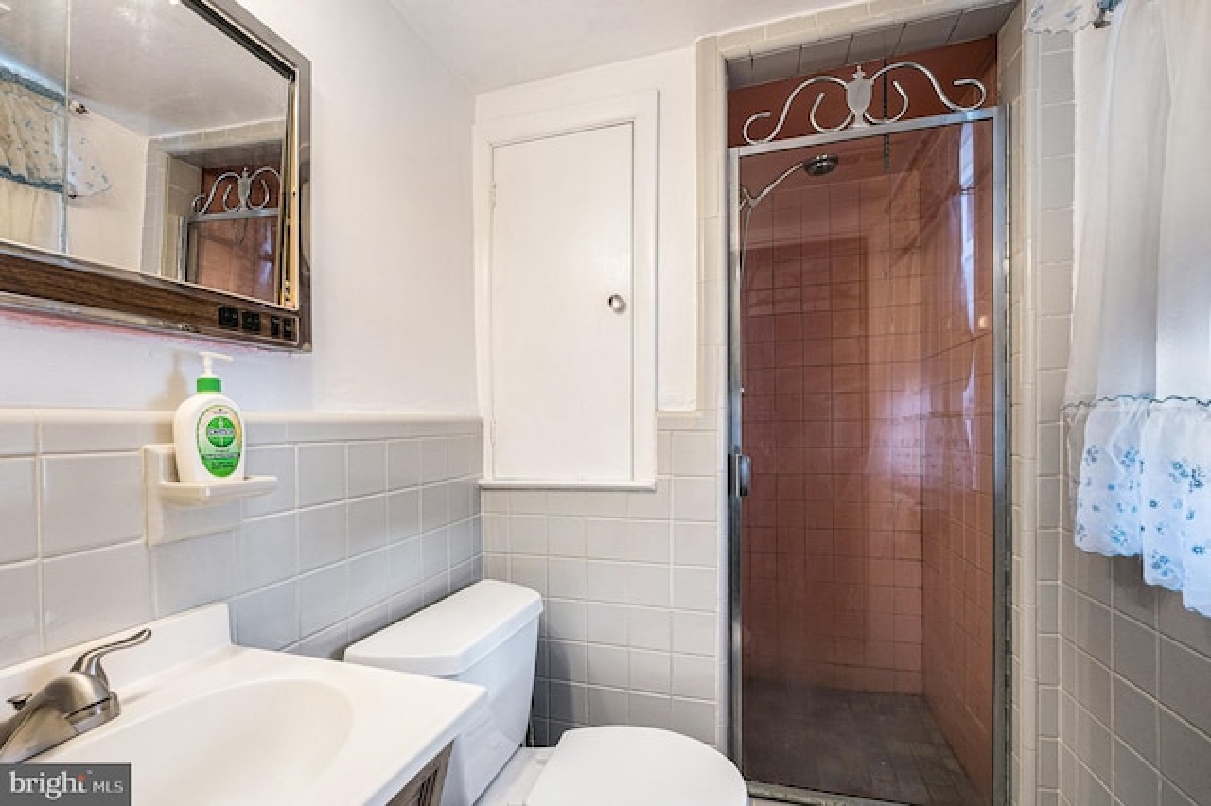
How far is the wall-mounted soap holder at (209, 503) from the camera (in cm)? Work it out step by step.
Edge pixels: (143, 483), (277, 483)
Actual span ≈ 19.4 cm
Span in pixels = 277 − 143 = 134 px
Focal length ≈ 540 px
Distance = focal length × actual span ÷ span in pixels = 540 × 19.4 ÷ 134 = 78.2 cm
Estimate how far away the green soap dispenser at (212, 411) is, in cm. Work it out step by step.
Edge pixels: (208, 351), (207, 485)
Actual span ≈ 19.7 cm
Span in pixels = √((208 − 207)² + (485 − 351)²) = 134 px
Distance = focal length × actual span ÷ span in pixels = 540 × 19.7 ÷ 134 = 79.4 cm
